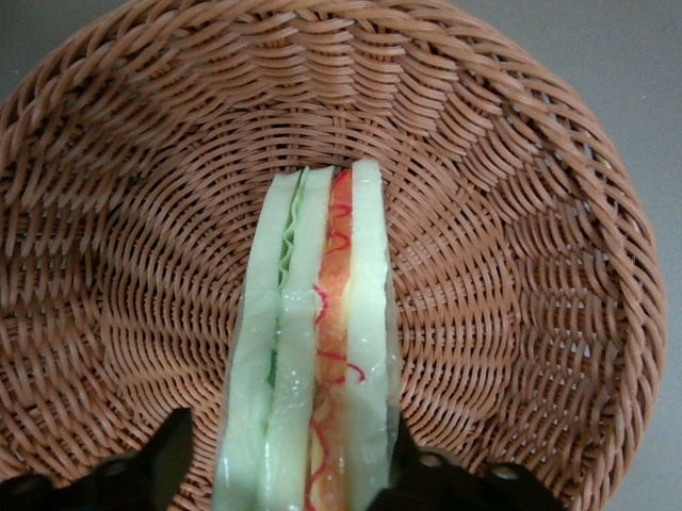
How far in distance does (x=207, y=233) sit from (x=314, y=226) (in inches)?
2.83

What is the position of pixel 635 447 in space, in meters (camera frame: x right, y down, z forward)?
(0.117, 0.075, 0.165)

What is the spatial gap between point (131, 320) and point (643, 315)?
228 millimetres

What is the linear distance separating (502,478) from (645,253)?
10.1 cm

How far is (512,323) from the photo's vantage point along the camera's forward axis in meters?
0.202

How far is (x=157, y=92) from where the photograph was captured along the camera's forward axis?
16.6 cm

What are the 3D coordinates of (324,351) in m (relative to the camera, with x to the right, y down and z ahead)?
(-0.006, 0.028, 0.126)

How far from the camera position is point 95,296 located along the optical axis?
21.1cm

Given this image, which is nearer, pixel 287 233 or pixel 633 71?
pixel 287 233

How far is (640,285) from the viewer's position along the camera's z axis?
6.01 inches

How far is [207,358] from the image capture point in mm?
213

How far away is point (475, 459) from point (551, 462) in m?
0.039

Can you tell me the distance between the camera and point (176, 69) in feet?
0.520

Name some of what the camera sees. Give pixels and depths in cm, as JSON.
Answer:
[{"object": "wedge", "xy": [309, 351], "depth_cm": 12.6}]

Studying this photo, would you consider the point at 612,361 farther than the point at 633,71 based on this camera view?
No

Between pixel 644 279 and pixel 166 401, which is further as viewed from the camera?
pixel 166 401

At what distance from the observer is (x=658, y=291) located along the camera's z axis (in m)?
0.152

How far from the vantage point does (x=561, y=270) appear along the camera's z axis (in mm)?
175
